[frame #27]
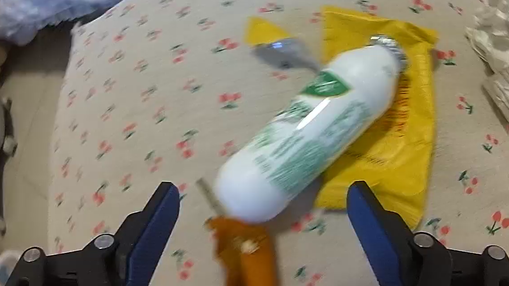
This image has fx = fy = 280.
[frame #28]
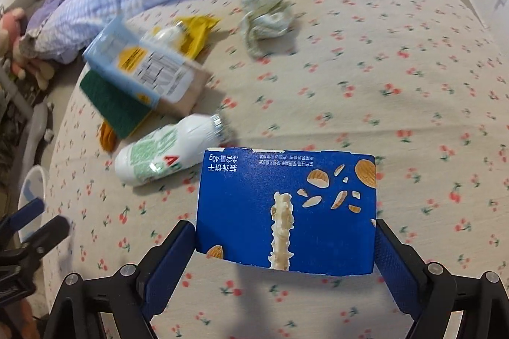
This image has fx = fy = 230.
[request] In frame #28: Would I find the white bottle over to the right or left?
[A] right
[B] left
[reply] B
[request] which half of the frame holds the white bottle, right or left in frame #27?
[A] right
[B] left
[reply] A
